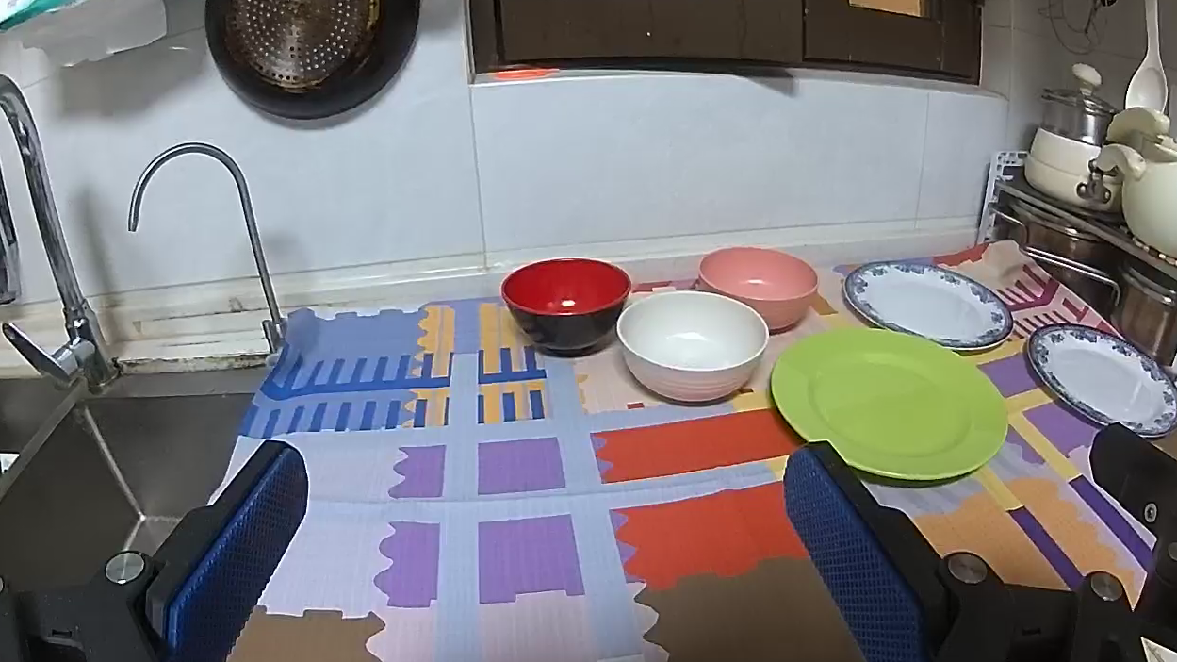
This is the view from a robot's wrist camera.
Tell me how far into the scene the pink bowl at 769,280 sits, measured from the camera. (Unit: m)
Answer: Maybe 0.61 m.
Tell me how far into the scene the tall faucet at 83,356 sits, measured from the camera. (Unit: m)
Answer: Maybe 0.50 m.
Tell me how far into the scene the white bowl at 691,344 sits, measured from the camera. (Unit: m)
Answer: Maybe 0.52 m.
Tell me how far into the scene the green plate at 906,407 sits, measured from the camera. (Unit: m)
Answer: Maybe 0.42 m.
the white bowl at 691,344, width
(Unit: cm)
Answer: Something like 12 cm.
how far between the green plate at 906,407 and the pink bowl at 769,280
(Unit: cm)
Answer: Close to 23 cm.
